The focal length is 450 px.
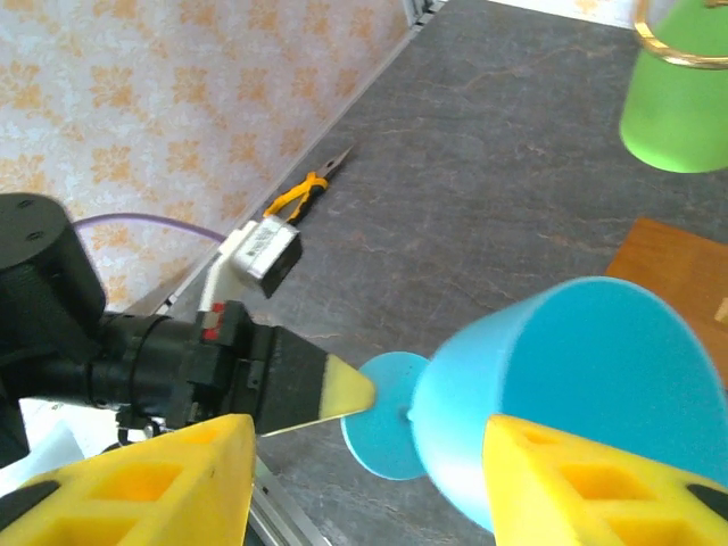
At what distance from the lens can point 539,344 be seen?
0.16m

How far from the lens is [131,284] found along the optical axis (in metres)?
0.66

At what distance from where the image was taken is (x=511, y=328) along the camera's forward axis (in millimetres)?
125

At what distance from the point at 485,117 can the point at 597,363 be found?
49.6cm

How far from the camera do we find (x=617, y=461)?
0.07 meters

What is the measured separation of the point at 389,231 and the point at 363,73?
368 mm

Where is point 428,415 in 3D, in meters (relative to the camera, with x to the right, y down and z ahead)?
(0.020, 0.049, 0.150)

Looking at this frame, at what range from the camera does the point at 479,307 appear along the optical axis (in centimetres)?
48.0

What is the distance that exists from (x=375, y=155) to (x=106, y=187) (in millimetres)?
354

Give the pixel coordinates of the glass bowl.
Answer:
(569, 375)

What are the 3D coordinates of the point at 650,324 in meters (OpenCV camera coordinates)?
(0.092, 0.018, 0.145)

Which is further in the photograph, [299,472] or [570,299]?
[299,472]

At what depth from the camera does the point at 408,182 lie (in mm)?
584

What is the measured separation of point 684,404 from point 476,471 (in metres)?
0.08

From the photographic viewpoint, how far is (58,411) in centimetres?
61.4

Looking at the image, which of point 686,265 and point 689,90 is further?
point 686,265

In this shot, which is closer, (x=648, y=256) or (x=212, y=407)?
(x=212, y=407)

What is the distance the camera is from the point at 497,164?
1.808 ft
